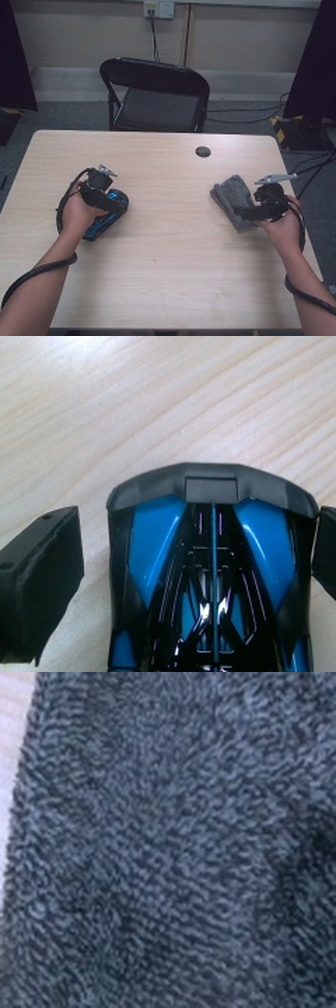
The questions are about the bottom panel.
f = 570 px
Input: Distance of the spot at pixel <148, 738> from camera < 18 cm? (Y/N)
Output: Y
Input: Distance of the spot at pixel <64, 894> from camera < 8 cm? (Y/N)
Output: N
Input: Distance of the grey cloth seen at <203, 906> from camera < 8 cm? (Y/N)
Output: N
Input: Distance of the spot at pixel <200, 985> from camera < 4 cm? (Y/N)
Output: N
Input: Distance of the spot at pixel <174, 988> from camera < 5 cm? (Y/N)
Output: N
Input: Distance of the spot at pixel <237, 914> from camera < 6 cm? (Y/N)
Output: N
